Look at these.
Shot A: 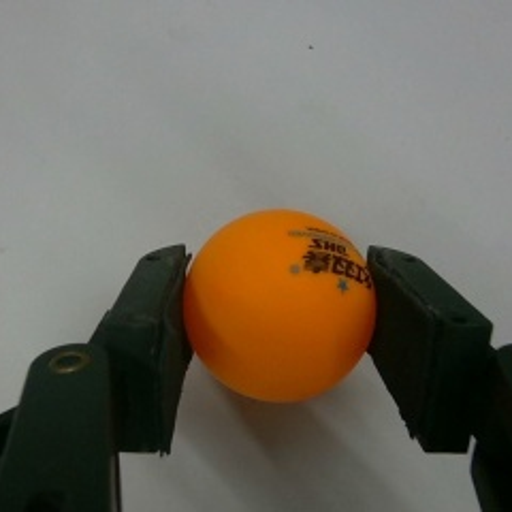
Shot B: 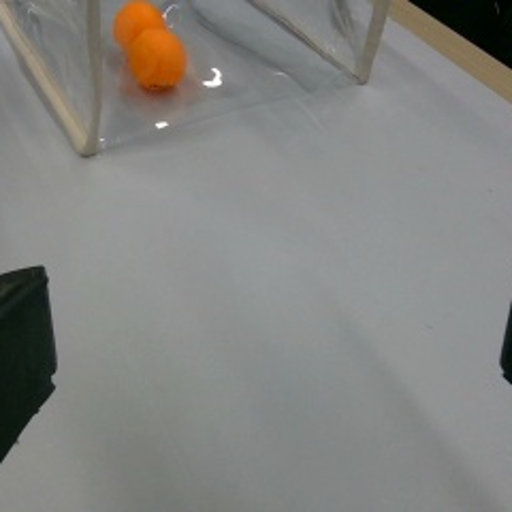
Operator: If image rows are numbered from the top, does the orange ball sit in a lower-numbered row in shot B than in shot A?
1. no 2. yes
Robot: 2. yes
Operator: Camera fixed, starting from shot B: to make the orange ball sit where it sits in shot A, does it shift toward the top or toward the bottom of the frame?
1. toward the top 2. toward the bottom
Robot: 2. toward the bottom
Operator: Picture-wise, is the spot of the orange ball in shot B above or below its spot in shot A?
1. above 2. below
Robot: 1. above
